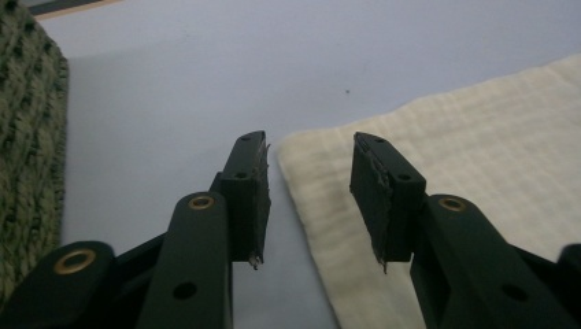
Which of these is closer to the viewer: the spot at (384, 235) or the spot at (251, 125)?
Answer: spot at (384, 235)
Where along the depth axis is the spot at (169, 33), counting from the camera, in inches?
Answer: 7.0
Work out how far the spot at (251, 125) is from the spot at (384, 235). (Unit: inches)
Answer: 3.3
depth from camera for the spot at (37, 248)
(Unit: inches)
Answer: 4.0
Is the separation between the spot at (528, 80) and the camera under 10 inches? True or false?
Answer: True
